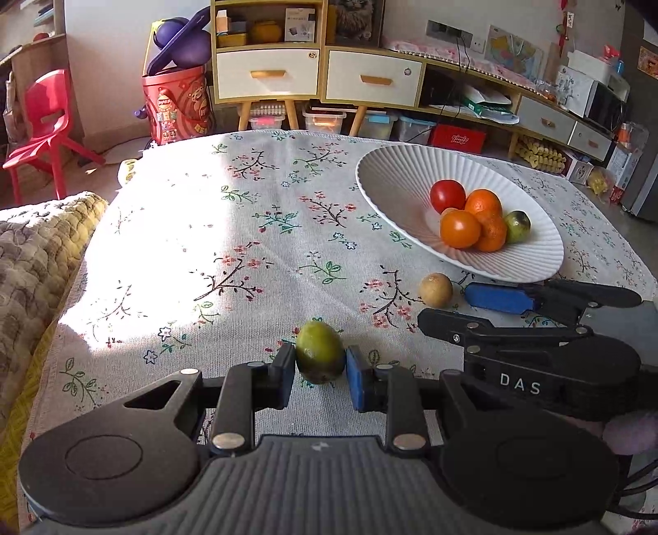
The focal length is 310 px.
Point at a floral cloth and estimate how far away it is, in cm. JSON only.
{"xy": [231, 240], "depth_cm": 24.1}
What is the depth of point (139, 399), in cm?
7.3
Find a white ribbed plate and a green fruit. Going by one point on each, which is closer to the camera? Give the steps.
White ribbed plate: at (396, 177), depth ≈ 28.5 cm
Green fruit: at (318, 348), depth ≈ 14.5 cm
Depths: 14.5 < 28.5
Closer to the camera: green fruit
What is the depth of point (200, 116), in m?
1.006
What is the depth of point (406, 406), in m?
0.075
